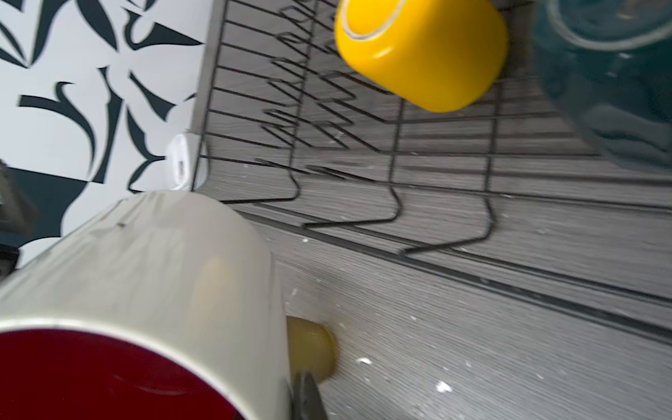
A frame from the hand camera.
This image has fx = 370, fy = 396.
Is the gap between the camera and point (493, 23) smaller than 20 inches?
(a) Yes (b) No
(a) Yes
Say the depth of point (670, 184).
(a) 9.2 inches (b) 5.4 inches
(a) 9.2 inches
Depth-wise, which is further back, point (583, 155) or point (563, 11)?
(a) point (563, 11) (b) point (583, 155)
(b) point (583, 155)
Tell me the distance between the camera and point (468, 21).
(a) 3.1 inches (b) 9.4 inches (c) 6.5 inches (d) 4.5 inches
(b) 9.4 inches
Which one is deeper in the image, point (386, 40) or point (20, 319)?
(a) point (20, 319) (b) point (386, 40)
(b) point (386, 40)
